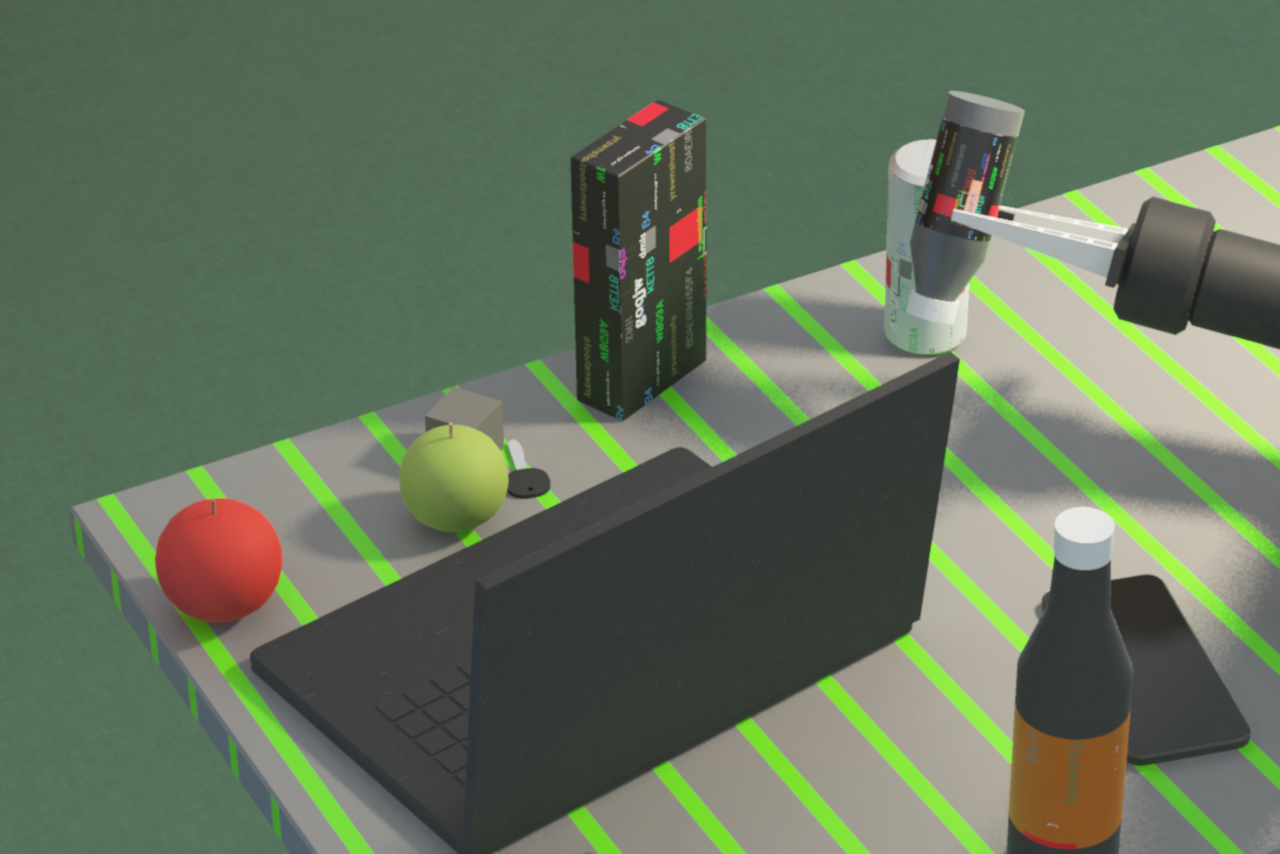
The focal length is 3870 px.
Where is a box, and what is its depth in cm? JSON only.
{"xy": [639, 258], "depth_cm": 236.7}
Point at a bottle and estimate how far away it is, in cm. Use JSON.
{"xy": [964, 187], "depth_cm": 231.7}
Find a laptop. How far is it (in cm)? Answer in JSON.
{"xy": [630, 618], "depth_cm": 205.2}
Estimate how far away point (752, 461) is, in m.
2.041
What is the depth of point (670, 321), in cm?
242.2
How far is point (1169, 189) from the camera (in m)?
2.634
